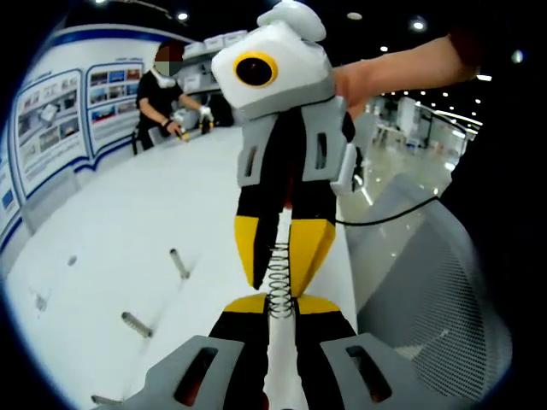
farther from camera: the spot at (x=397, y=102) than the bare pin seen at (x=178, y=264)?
yes

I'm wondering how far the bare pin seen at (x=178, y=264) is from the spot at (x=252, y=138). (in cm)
20.8 cm

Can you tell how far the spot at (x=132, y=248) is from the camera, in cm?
28.2 cm

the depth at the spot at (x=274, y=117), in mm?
126 mm

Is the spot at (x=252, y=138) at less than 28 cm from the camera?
yes

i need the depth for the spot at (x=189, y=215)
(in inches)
15.2 in

